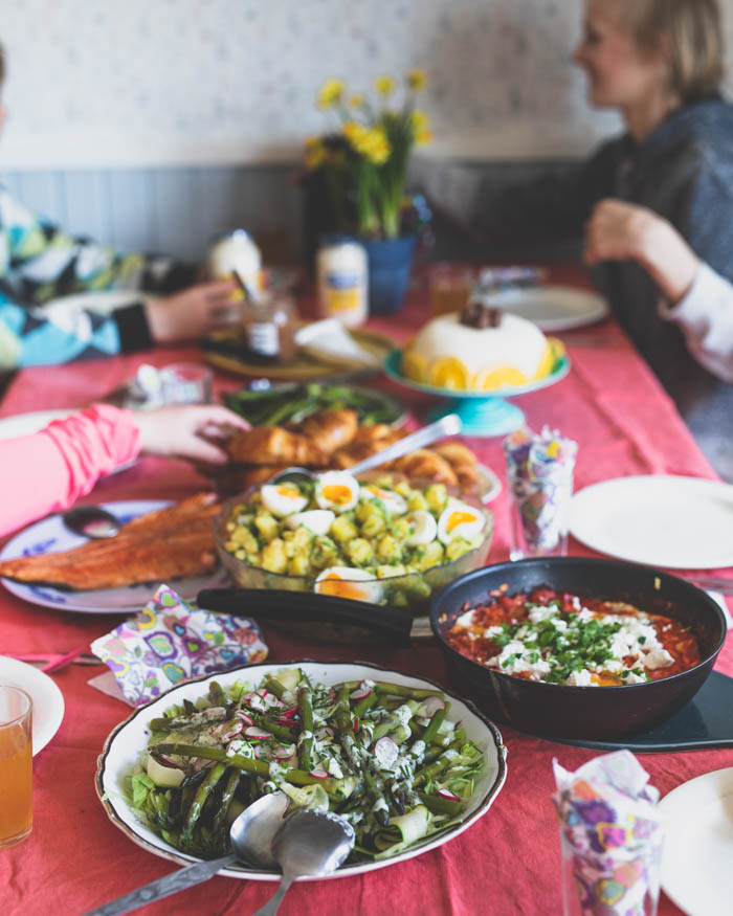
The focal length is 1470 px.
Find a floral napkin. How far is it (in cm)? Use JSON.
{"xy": [175, 646], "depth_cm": 138.9}
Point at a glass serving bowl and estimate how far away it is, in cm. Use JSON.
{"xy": [383, 588], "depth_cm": 138.4}
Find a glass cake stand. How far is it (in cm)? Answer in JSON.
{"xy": [478, 402], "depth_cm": 203.5}
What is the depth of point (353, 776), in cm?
116.8
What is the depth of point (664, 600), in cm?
137.9
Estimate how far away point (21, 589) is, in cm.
152.5
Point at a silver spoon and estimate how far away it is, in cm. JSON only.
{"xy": [389, 451], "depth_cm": 170.5}
